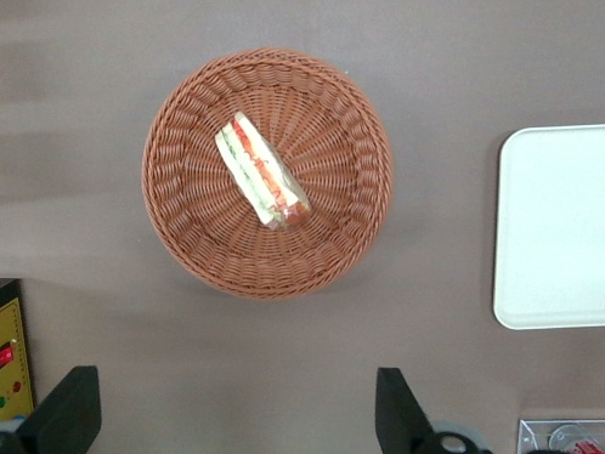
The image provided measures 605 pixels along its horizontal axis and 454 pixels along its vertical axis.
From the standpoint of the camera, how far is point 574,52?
1.913 feet

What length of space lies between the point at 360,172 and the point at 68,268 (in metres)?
0.411

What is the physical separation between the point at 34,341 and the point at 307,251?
16.15 inches

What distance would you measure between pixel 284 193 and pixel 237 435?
0.399 m

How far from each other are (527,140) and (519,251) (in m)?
0.145

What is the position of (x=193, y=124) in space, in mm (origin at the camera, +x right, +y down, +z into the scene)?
(-134, -127, 573)

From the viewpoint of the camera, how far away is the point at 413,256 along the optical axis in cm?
63.3

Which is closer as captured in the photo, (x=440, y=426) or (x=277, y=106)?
(x=277, y=106)

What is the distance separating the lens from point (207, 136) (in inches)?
22.88

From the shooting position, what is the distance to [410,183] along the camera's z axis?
2.008ft

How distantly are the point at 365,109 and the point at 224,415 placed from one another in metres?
0.468

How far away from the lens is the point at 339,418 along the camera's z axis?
0.681 meters

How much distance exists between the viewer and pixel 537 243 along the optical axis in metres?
0.631

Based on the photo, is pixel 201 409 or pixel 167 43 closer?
pixel 167 43

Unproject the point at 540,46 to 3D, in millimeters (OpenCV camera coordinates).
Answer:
(286, -218, 581)

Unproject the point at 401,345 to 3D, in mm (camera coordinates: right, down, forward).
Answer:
(136, 163, 659)

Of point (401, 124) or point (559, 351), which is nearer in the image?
point (401, 124)

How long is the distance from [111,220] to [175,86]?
19.5 centimetres

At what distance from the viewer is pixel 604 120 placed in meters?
0.601

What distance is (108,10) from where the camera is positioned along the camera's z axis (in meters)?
0.558

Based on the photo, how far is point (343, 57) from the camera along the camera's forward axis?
0.577 meters
